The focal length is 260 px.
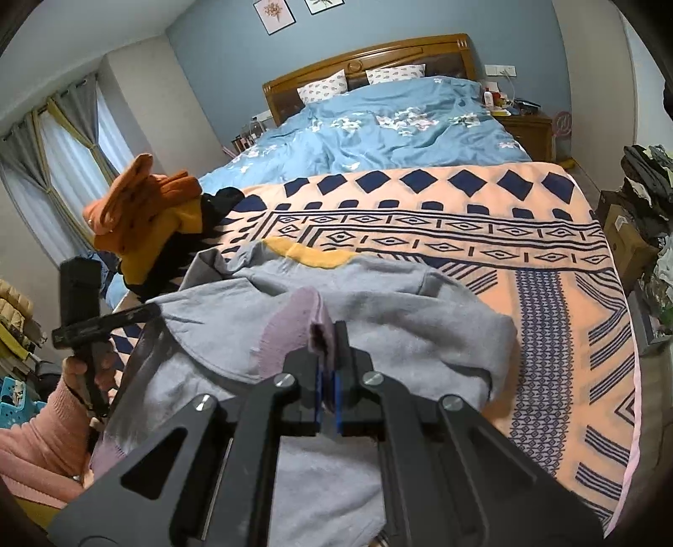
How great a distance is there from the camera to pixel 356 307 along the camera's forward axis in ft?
0.77

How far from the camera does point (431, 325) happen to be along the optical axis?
0.18 meters

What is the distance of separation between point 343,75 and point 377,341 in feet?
6.74

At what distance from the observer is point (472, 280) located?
0.784 feet

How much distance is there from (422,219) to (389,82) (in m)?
1.49

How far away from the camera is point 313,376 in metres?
0.09

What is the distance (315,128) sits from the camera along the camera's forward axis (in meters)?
1.20

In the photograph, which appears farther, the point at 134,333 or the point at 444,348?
the point at 134,333

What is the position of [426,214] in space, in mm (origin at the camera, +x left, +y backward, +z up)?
(-138, -332, 68)

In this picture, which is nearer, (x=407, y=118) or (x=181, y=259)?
(x=181, y=259)

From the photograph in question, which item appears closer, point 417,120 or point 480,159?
point 480,159

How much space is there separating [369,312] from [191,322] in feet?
0.71

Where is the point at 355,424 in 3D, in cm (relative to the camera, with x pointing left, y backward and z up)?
(-0.9, -7.0, -5.1)

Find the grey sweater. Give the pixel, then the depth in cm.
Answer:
(378, 306), 22.1 cm

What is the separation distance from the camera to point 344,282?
0.884 feet

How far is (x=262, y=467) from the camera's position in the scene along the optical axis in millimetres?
47

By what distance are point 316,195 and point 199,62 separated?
2890mm

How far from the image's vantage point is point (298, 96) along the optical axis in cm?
187.2
